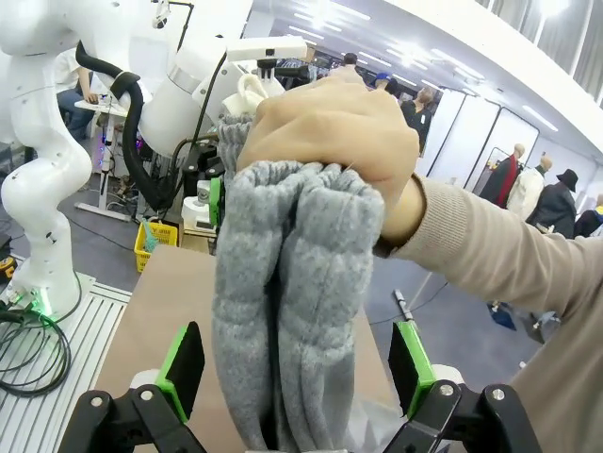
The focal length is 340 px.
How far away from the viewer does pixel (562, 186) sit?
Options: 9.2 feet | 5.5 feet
9.2 feet

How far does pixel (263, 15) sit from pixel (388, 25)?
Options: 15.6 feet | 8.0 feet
8.0 feet

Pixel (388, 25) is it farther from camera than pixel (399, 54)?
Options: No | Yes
No

